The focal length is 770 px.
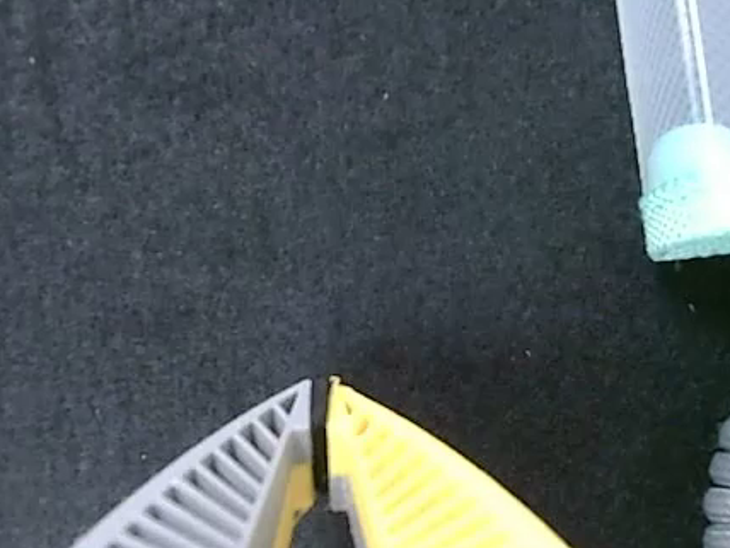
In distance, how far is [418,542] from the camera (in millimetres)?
91

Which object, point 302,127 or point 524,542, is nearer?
point 524,542

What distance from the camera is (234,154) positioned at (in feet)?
0.463

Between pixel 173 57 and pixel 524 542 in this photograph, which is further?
pixel 173 57

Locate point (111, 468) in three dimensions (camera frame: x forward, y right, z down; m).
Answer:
(0.136, -0.045, 0.034)

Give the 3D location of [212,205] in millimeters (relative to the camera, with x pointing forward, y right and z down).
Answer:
(140, -28, -12)

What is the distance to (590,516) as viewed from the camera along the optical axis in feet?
0.436

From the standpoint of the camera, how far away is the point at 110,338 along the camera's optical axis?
0.139m

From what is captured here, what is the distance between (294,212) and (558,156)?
48mm

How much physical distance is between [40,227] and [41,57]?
0.032 meters

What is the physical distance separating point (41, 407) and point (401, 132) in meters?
0.081

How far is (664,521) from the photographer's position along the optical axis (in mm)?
133

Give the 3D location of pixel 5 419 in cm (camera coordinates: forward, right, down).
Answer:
(13.8, -6.4, 2.6)

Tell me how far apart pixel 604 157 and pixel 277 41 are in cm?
6.3

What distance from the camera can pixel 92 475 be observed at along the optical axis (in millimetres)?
136

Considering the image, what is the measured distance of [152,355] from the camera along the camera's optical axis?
13.8 centimetres

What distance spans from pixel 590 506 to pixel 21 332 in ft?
0.343

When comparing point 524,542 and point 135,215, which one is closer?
point 524,542

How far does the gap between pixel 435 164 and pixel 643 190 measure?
37 millimetres

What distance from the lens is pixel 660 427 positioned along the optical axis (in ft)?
0.440

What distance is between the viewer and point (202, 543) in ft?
0.296
